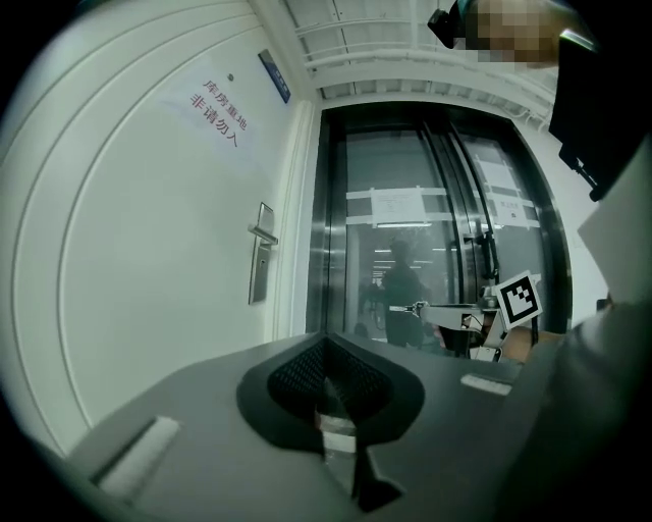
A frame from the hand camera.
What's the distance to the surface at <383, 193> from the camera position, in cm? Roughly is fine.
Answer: 89
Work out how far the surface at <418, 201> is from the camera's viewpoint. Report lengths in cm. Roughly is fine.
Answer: 82
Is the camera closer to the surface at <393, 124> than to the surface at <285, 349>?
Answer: nope
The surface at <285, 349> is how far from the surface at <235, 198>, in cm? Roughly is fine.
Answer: 42
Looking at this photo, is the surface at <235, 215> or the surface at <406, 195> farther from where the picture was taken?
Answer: surface at <406, 195>
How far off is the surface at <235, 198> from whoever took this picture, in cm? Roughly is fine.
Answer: 37
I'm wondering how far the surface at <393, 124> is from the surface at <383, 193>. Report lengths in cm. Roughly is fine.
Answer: 70
